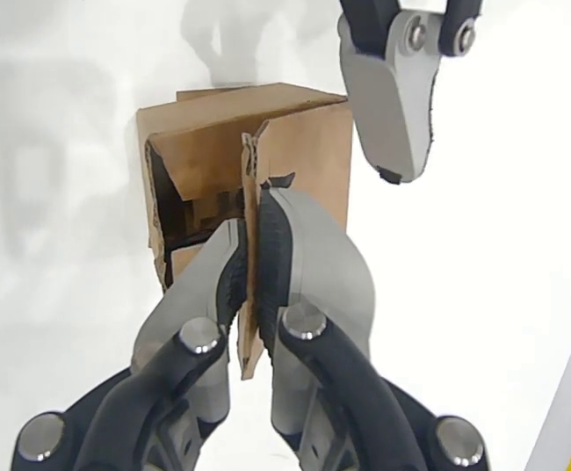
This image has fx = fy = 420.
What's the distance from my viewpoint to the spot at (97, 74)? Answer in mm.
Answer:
203 mm.
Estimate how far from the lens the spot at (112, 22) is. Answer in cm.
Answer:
19.7 cm.
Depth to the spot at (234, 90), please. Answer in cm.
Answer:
21.0 cm.
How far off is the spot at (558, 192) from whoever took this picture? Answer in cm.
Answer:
34.1 cm.
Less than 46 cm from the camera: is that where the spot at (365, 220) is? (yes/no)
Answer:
Yes.
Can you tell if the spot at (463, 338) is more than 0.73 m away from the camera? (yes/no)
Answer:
No.
